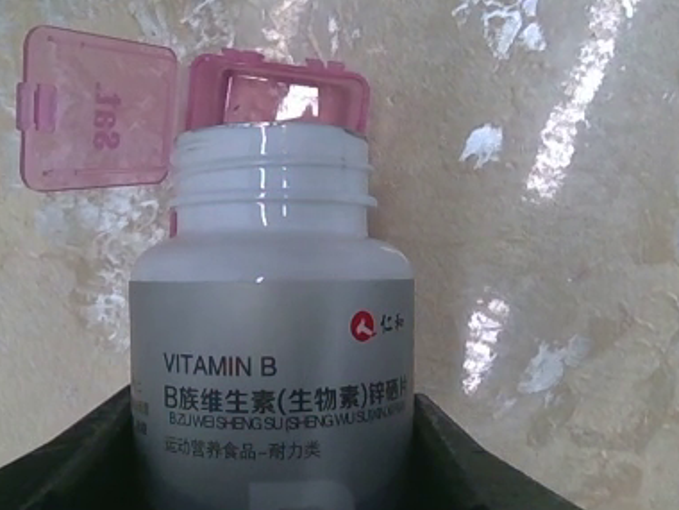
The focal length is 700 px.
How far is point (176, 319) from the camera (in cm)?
10.8
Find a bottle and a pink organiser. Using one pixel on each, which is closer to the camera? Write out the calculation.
Bottle: at (272, 314), depth ≈ 10.4 cm
Pink organiser: at (100, 99), depth ≈ 12.7 cm
Compare the depths: 10.4 < 12.7
Answer: bottle
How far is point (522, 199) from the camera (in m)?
0.168
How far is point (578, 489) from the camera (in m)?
0.186
